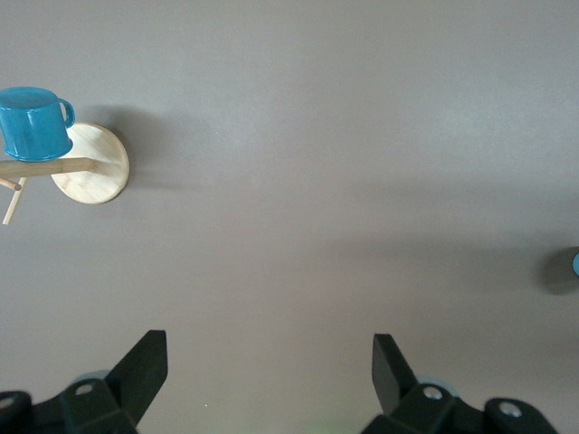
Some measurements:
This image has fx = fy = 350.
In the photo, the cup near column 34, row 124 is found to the left of the gripper.
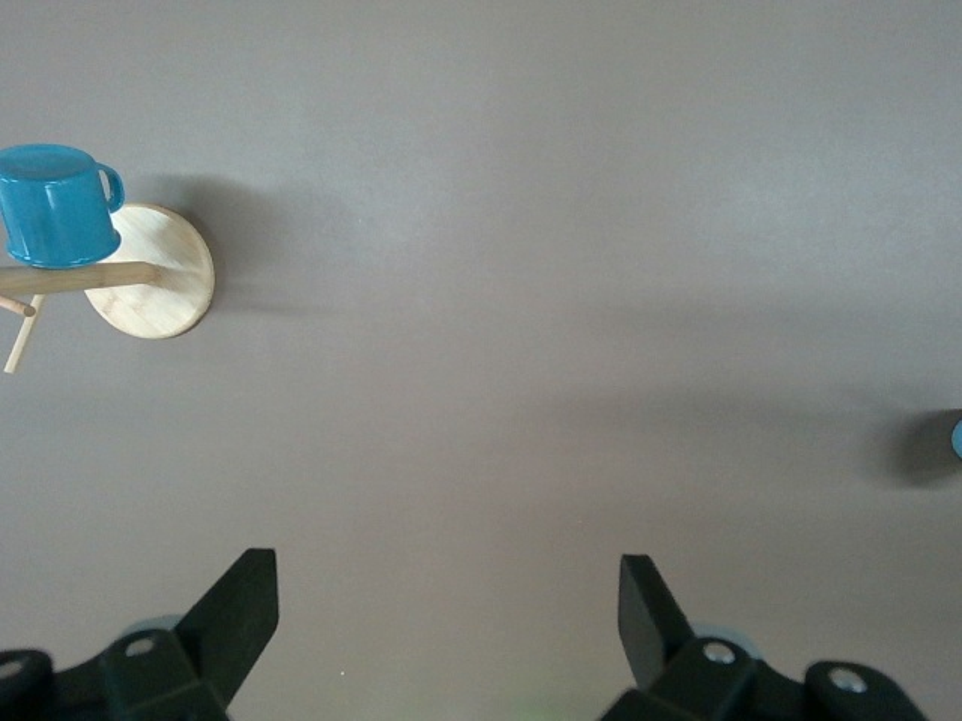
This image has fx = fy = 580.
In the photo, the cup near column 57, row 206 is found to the left of the gripper.
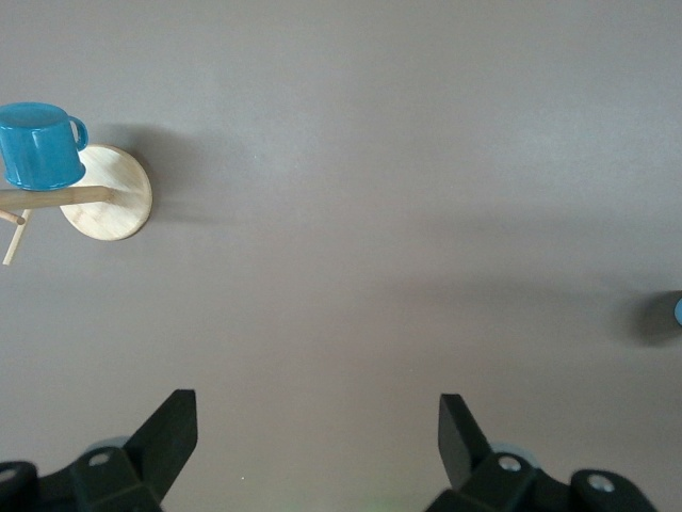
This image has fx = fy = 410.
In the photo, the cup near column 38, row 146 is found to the left of the gripper.
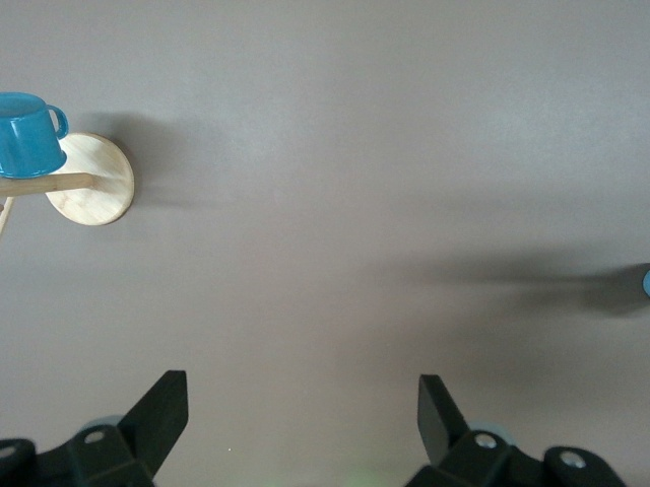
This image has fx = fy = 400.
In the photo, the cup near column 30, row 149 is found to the left of the gripper.
